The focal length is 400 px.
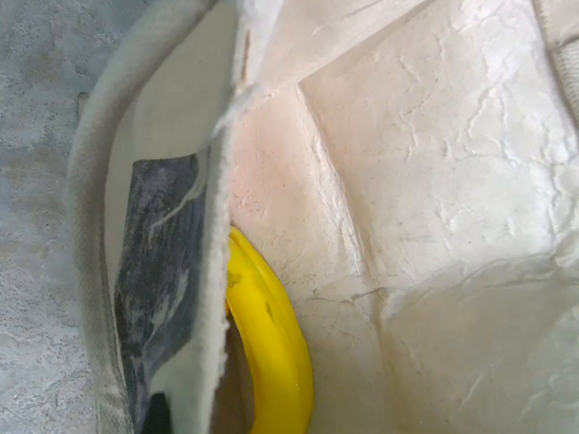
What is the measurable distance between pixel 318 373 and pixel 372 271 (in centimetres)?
7.5

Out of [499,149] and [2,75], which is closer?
[499,149]

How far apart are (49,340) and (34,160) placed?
5.07 inches

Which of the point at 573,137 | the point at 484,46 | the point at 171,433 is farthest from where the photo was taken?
the point at 573,137

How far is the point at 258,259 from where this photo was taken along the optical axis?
28.1cm

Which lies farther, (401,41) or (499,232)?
(499,232)

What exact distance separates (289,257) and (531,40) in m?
0.173

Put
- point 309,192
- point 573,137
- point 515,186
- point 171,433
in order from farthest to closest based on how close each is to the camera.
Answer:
point 309,192 > point 515,186 > point 573,137 > point 171,433

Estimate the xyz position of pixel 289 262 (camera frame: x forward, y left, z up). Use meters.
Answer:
(0.304, 0.003, -0.030)

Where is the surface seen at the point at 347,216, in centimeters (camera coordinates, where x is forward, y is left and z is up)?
(29.4, -3.5, 0.1)

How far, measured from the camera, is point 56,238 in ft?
0.898

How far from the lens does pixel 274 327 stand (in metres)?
0.268

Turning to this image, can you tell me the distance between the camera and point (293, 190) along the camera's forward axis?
0.291 m

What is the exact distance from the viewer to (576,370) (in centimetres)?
25.2

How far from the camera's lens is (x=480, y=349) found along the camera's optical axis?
271 millimetres

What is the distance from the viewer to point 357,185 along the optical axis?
0.919 ft

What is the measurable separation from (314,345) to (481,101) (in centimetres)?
17.2

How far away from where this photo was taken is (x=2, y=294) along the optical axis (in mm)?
244

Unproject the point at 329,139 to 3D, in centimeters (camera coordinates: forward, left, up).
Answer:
(27.1, -2.3, 4.7)

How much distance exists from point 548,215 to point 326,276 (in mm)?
121

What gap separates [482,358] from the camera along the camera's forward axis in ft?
0.885

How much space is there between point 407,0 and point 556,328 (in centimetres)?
17.3

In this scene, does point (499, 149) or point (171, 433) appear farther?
point (499, 149)
